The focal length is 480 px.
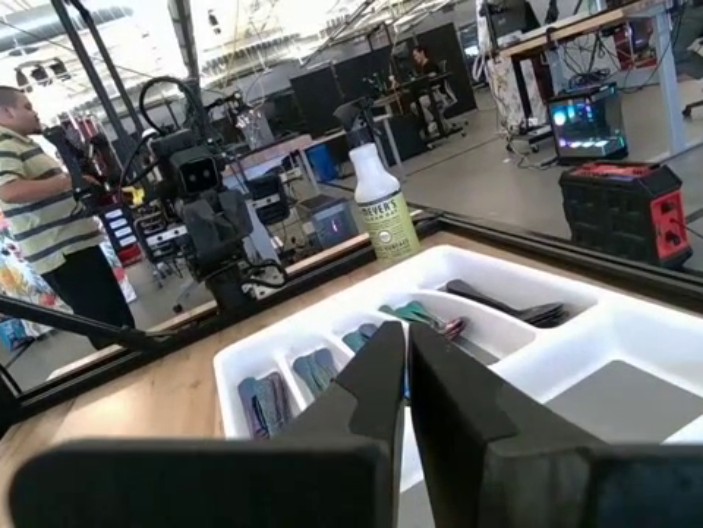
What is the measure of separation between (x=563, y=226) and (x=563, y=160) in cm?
149.2

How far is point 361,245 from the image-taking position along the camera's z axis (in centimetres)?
85.3

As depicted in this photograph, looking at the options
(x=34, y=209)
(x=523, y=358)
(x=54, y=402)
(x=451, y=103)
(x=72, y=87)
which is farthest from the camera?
(x=451, y=103)

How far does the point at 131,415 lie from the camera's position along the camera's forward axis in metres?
0.57

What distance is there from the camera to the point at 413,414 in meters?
0.09

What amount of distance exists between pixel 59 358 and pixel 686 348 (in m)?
3.96

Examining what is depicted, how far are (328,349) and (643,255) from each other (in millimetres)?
1750

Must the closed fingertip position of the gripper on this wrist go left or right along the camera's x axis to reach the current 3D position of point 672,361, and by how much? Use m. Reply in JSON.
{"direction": "right", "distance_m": 0.201}

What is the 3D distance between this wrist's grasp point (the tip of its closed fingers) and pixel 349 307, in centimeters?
44.3

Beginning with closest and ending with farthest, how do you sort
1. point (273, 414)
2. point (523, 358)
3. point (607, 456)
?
point (607, 456) < point (523, 358) < point (273, 414)

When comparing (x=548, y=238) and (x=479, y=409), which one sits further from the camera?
(x=548, y=238)

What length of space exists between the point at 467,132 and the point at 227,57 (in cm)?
294.0

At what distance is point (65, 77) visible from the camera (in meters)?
4.51

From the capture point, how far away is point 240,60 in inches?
198.10

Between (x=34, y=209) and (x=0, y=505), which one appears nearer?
(x=0, y=505)

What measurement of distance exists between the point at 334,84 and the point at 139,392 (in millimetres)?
5091

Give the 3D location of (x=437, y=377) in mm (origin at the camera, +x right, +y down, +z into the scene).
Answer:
(14, 19, 79)

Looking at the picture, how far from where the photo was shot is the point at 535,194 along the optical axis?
3178mm

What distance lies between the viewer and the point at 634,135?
360.4cm

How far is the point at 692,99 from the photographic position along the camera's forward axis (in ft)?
12.25

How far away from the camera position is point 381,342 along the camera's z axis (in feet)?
0.30

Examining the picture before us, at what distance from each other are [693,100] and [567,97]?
45.14 inches

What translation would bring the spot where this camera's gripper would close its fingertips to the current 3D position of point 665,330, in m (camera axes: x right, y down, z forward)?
(0.194, 0.025, 0.199)

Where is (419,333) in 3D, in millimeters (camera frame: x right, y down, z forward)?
(14, 14, 98)

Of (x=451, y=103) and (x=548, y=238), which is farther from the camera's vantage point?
(x=451, y=103)

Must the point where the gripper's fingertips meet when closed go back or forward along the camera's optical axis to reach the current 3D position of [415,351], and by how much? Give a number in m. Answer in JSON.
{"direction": "back", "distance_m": 0.019}

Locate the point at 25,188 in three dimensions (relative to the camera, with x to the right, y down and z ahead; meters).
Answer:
(-1.368, -0.317, 2.037)
